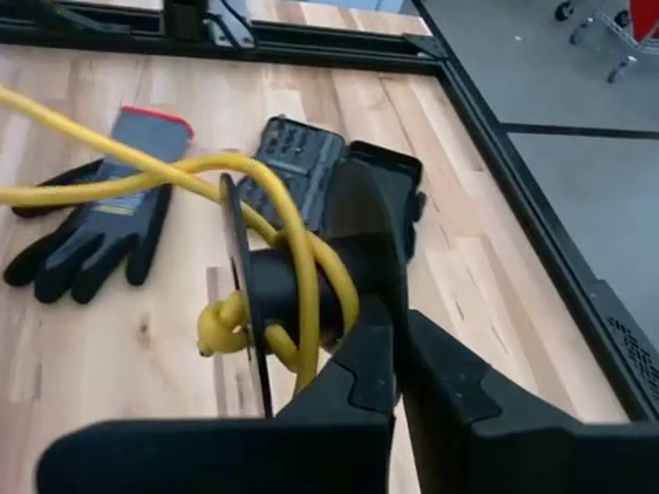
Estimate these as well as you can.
What distance is the spot at pixel column 77, row 99 from the camera at (inches)?
19.5 inches
When you look at this picture and think about how far things are from the camera, which would you say is nearer, the spot at pixel column 459, row 439 or the spot at pixel column 294, row 339?
the spot at pixel column 459, row 439
Tell me: the spot at pixel column 658, row 103 or the spot at pixel column 433, row 207, which is nearer the camera?
the spot at pixel column 433, row 207
Farther one, the spot at pixel column 143, row 313 or the spot at pixel column 445, row 457?
the spot at pixel column 143, row 313
